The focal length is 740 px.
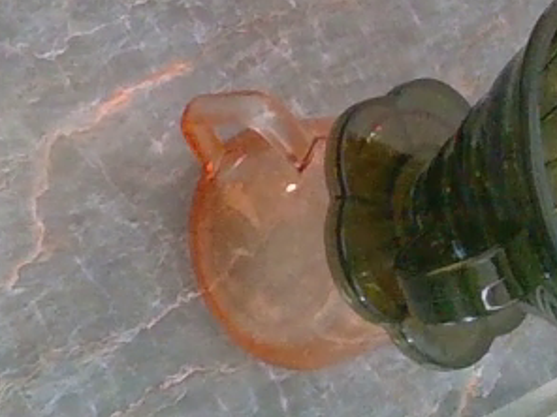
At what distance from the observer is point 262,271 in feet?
0.93

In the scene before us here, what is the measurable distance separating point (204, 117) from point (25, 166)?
0.07 meters

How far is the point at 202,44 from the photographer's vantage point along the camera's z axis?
1.063 feet

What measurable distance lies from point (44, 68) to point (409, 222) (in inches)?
5.83

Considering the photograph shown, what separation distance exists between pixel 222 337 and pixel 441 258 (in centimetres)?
12.8

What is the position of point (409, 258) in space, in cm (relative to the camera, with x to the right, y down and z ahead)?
(3.7, 1.4, 21.9)

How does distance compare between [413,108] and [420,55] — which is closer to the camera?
[413,108]

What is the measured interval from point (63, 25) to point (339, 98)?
5.73 inches

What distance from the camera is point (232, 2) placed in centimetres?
33.9

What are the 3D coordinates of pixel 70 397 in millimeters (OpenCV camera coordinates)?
(-73, 66, 264)

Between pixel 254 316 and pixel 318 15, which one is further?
pixel 318 15

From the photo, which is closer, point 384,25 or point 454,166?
point 454,166

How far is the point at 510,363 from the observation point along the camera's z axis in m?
0.41

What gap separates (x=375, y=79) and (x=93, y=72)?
0.16 meters

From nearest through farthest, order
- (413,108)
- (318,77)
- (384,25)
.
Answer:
(413,108)
(318,77)
(384,25)

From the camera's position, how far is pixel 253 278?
28.8 centimetres

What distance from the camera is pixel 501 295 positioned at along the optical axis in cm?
17.5

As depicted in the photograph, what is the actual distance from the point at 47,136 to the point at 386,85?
0.19 meters

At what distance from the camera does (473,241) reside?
0.19 m

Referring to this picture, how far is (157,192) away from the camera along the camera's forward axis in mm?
298

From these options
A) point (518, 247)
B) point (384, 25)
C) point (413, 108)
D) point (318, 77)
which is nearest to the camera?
point (518, 247)

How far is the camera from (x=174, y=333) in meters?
0.29

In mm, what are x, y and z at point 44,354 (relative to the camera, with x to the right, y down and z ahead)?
(-82, 51, 260)
